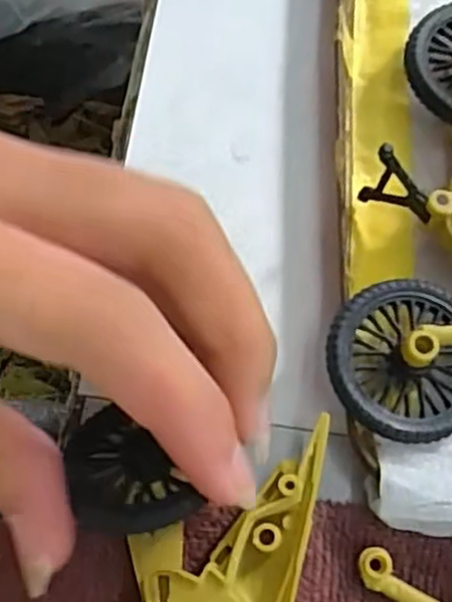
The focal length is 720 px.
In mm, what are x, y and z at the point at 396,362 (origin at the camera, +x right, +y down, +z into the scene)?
(39, 14, 164)

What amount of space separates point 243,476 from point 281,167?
0.096 meters

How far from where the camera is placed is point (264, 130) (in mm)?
205

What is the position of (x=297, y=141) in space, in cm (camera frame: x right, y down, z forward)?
(1.9, -4.2, 20.2)

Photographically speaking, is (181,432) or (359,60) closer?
(181,432)

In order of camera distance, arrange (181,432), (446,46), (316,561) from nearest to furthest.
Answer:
1. (181,432)
2. (316,561)
3. (446,46)

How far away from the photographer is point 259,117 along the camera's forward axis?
0.678 ft

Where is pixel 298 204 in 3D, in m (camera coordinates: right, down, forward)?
(0.019, -0.025, 0.195)

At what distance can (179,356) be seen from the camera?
4.91 inches

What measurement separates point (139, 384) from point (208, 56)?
12.6cm

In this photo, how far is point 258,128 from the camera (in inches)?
8.09

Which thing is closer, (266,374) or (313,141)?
(266,374)

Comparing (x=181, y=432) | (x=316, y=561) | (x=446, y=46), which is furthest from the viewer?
(x=446, y=46)

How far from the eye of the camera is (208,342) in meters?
0.138

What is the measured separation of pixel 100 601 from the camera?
0.512 ft

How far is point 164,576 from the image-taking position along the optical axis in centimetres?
15.3

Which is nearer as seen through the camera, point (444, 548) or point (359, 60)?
point (444, 548)

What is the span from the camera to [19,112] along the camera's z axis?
0.873m

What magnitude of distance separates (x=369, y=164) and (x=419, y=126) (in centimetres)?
1.7

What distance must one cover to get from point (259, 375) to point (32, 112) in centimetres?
81.9

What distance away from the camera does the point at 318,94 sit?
0.205m

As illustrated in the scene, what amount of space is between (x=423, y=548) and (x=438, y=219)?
0.256 ft
